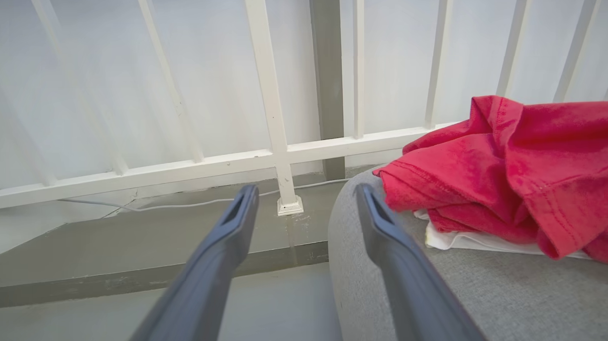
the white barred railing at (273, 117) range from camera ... 566 millimeters
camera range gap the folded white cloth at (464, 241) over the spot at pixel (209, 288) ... 132 millimeters
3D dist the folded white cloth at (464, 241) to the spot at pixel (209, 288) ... 205 millimeters
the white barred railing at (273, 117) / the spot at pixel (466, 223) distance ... 456 millimeters
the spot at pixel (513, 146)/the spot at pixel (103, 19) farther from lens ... the spot at pixel (103, 19)
